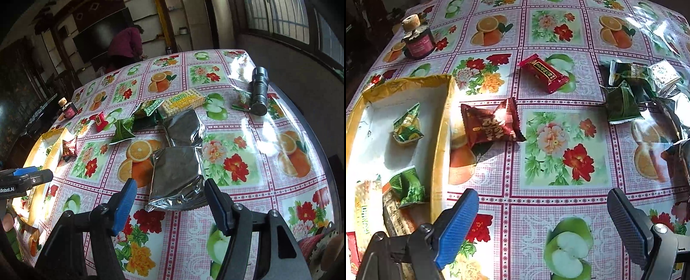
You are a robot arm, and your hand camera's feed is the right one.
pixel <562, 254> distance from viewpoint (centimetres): 14.5
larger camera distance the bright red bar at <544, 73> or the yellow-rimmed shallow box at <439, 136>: bright red bar
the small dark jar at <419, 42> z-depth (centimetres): 27.1
